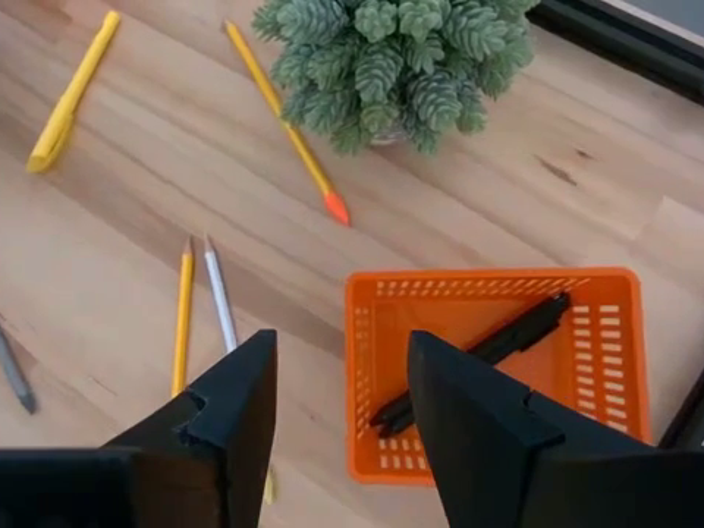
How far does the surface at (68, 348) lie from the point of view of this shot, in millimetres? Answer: 322 mm
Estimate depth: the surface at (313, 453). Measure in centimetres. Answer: 31.1 cm
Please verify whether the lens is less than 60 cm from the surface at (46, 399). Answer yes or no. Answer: Yes
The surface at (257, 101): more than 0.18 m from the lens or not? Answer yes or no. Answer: Yes
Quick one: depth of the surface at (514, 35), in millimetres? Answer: 234 mm
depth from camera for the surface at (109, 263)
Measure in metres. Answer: 0.329 m
